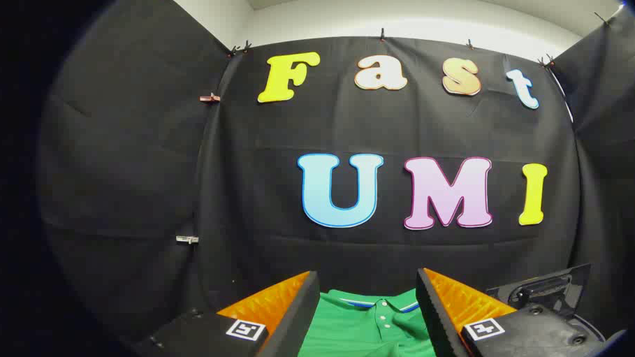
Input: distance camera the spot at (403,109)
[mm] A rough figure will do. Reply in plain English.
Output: The camera is 826 millimetres from the spot at (403,109).
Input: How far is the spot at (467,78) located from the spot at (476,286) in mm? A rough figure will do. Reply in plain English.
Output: I get 1063 millimetres.
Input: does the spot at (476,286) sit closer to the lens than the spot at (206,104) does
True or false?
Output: True
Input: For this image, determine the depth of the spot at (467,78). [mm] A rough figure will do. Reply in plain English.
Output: Somewhere near 779 millimetres.
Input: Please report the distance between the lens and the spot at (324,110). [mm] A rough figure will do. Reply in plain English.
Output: 890 millimetres from the camera.
